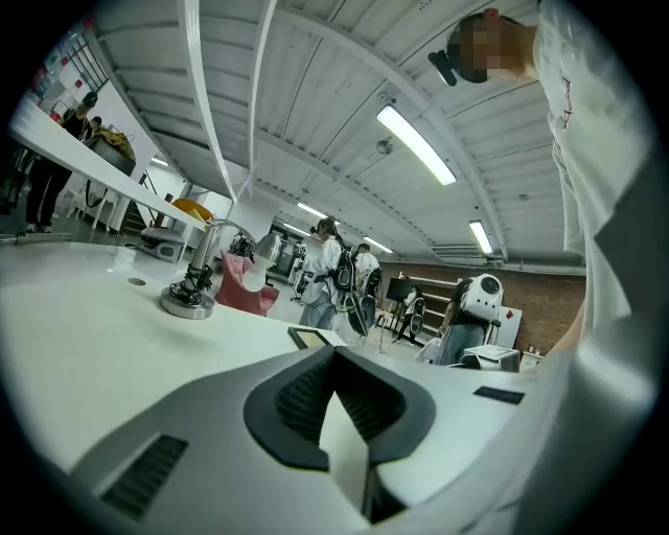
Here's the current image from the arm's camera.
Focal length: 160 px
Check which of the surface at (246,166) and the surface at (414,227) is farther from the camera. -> the surface at (414,227)
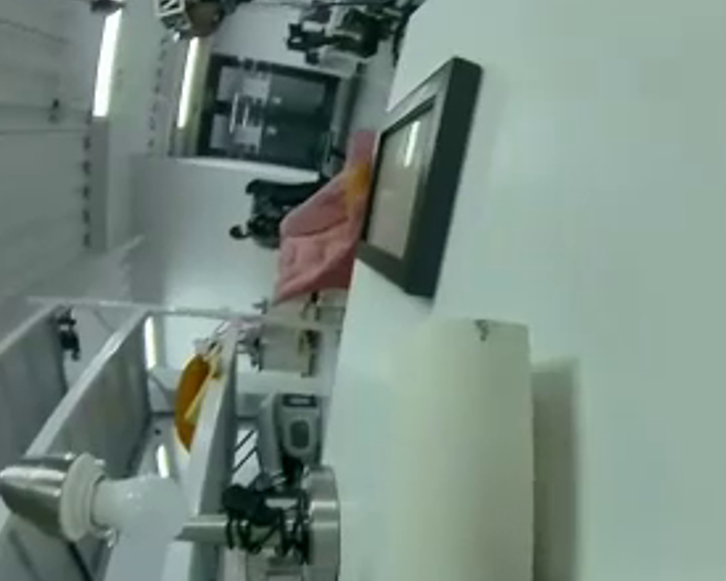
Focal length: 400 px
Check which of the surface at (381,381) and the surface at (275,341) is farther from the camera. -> the surface at (275,341)
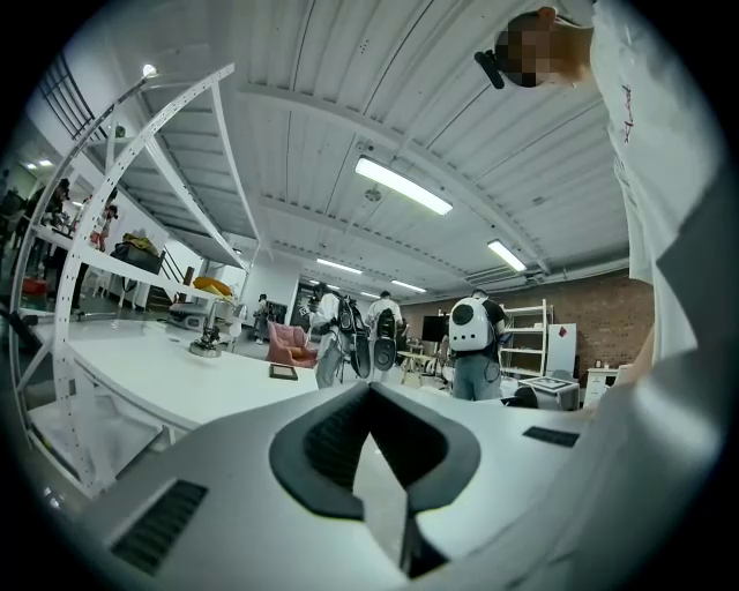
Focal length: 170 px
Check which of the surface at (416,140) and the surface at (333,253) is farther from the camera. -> the surface at (333,253)
